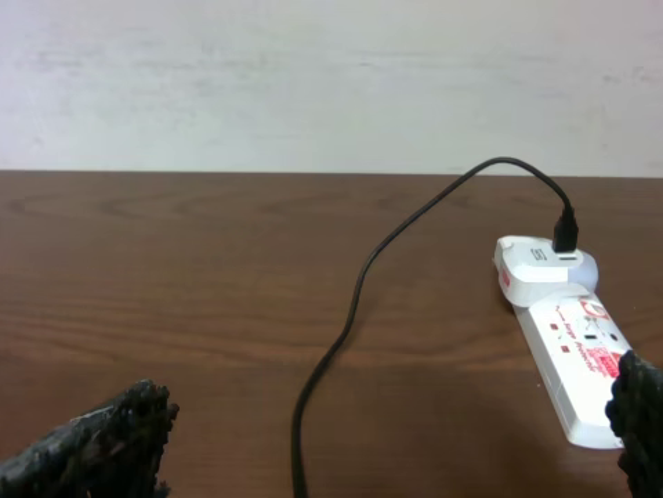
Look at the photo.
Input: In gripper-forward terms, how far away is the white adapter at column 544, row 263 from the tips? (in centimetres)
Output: around 23.0 cm
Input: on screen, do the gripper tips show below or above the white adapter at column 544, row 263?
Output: below
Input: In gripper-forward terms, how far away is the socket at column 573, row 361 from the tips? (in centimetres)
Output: around 16.7 cm
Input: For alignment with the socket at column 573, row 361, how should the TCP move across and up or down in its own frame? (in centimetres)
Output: right by 13.1 cm, down by 12.1 cm
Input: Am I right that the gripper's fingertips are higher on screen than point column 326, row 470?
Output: yes
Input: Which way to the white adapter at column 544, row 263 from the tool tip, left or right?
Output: right
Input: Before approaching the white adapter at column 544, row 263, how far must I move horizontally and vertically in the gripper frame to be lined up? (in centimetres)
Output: right by 12.7 cm, down by 8.0 cm
